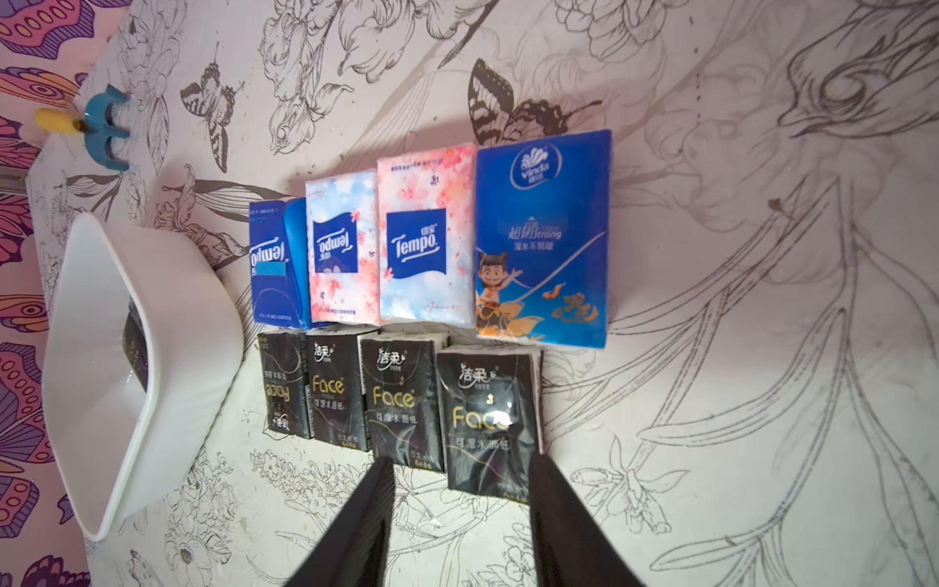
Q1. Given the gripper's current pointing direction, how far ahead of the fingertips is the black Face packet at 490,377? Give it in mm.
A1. Along the tool axis, the black Face packet at 490,377 sits beyond the tool tip by 52 mm.

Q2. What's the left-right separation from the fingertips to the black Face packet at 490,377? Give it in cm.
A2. The left/right displacement of the black Face packet at 490,377 relative to the tool tip is 1.2 cm right.

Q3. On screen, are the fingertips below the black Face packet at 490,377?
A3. Yes.

